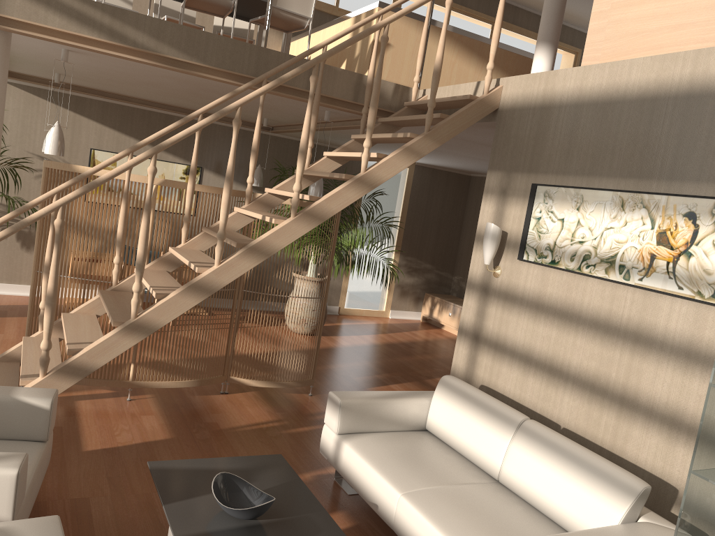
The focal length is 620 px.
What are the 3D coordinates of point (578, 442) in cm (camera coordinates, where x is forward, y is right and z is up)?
(341, 122, -96)

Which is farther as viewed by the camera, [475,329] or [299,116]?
[299,116]

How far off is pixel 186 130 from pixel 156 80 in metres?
2.55

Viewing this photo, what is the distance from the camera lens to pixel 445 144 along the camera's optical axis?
623 cm

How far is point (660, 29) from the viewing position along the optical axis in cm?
342

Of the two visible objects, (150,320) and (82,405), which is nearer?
(150,320)

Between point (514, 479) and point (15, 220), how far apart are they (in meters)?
6.31

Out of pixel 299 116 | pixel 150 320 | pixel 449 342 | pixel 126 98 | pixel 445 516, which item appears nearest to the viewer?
pixel 445 516

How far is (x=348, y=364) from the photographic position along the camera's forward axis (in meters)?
6.50

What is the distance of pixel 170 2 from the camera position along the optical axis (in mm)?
6324

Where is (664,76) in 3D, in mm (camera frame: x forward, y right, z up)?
(3150, 1561, 975)

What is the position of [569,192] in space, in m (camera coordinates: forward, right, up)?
(3.62, 1.24, 0.44)

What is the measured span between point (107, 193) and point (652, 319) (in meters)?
3.51

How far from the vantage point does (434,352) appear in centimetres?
774

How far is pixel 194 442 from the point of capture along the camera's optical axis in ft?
13.2

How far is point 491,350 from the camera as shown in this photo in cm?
411

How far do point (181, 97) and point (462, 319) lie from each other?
4014 millimetres

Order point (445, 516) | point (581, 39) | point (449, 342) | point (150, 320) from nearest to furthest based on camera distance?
point (445, 516) → point (150, 320) → point (449, 342) → point (581, 39)

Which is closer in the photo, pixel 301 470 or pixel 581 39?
pixel 301 470

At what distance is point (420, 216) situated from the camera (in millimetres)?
9519

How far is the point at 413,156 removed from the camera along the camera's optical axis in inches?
158

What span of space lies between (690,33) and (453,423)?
2474mm

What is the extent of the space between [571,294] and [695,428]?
974 mm
